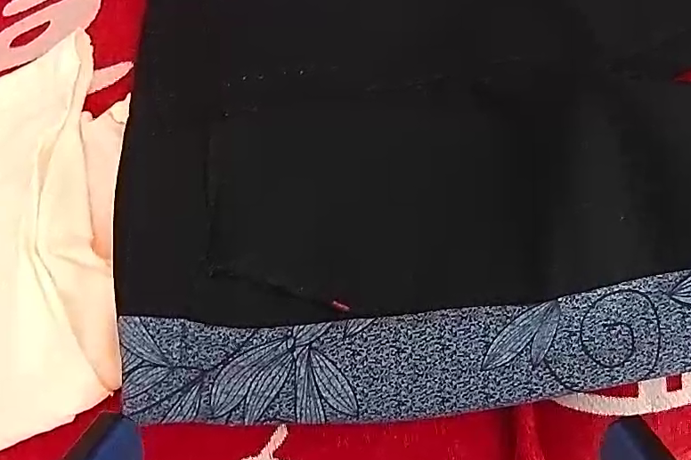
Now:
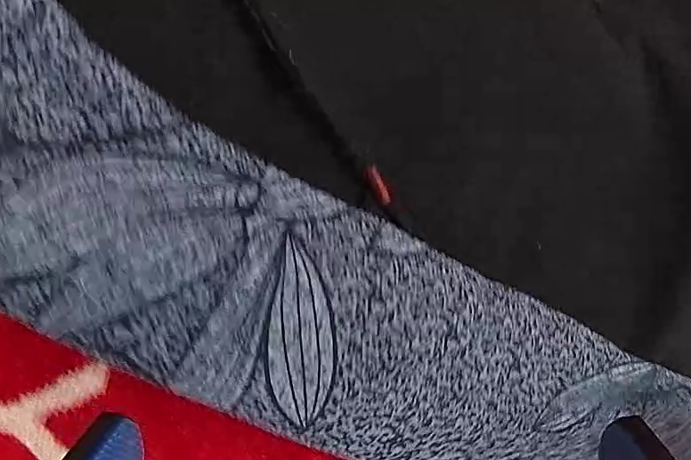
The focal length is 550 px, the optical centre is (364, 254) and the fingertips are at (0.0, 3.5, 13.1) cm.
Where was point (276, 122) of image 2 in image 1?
[288, 307]
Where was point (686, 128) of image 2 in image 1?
[522, 123]
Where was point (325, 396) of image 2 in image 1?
[355, 400]
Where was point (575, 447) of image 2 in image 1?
[519, 369]
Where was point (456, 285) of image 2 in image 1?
[392, 328]
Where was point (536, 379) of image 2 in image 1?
[464, 347]
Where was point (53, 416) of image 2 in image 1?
[275, 452]
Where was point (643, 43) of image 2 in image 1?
[470, 86]
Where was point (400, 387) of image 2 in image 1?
[386, 382]
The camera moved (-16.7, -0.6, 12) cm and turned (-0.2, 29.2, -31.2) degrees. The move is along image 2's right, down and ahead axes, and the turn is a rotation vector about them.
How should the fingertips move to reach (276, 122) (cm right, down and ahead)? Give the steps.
Same point in image 1: (288, 307)
Lens distortion: small
Corrected for the turn = (288, 307) rotated by (0.2, -29.2, 31.2) degrees = (-57, 171)
Parallax in x = -57 - 276 = -333 px
Pixels from centre = -57 - 364 = -421 px
Depth = (focal length · move right - pixels from centre · move ahead) / parallax = (550 · (-16.7) - (-421) · 12) / (-333) = (-9185 - (-5052)) / (-333) = -4133 / (-333) = 12.4 cm
Right of the camera = (x - centre x) · depth / focal length = (276 - 364) · 12.4 / 550 = -2.0 cm
Down from the camera = (y - centre y) · depth / focal length = (122 - 254) · 12.4 / 550 = -3.0 cm
From the fingertips = (right, down, depth) - fingertips = (-2.0, -3.0, 12.4) - (0.0, 3.5, 13.1) = (-2.0, -6.5, -0.7) cm
Between the fingers? no
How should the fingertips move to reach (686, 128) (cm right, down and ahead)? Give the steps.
Same point in image 1: (522, 123)
Lens distortion: too large to triangulate
Estimated depth ≈ 19.4 cm
Right of the camera ≈ 13.3 cm
Down from the camera ≈ -5.2 cm
From the fingertips = (right, down, depth) - fingertips = (13.3, -5.2, 19.4) - (0.0, 3.5, 13.1) = (13.3, -8.7, 6.3) cm
Between the fingers? no
